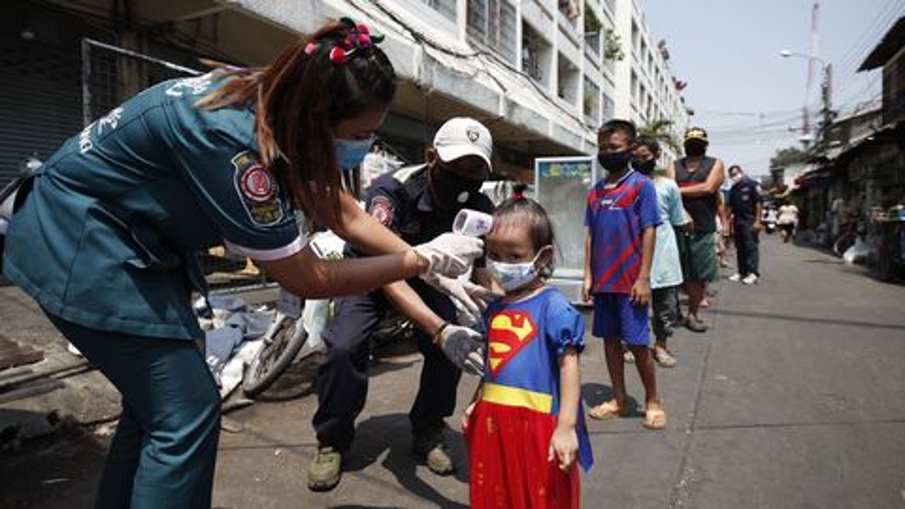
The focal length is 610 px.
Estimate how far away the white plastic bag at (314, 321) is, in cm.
383.2
